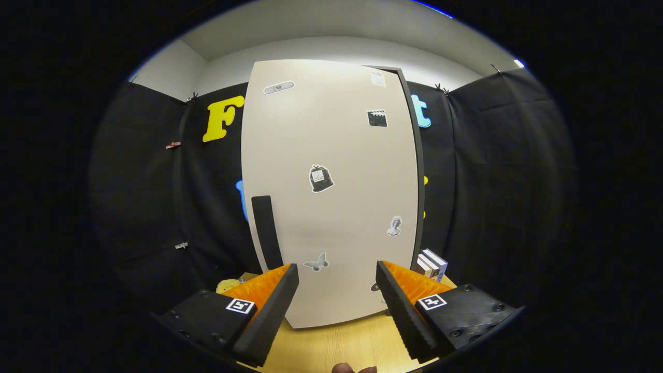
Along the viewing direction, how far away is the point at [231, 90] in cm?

65.5

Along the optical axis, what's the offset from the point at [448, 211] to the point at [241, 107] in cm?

-19.8

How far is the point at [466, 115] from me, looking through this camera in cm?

71.7

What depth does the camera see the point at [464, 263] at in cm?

75.6

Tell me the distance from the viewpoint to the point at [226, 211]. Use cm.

69.3

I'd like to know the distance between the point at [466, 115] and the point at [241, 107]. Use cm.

131.9

